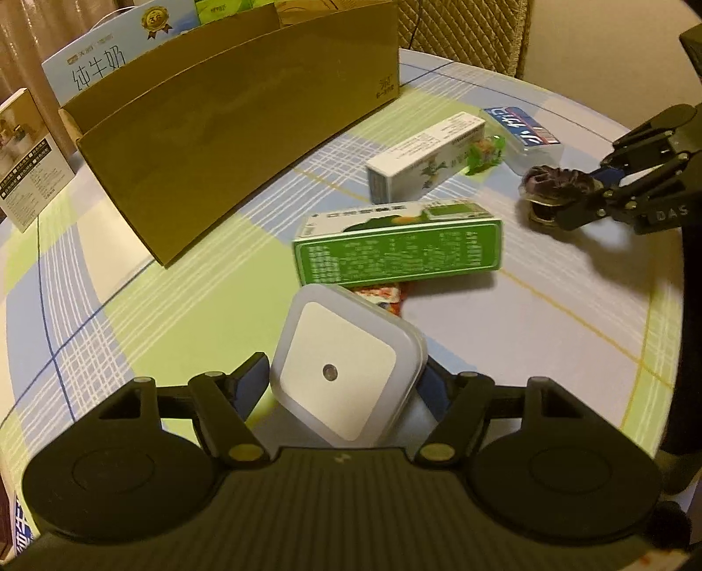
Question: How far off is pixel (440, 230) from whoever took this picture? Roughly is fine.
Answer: 163 millimetres

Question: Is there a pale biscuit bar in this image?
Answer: no

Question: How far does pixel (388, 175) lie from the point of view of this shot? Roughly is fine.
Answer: 213 millimetres

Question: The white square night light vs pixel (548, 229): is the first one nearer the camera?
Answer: yes

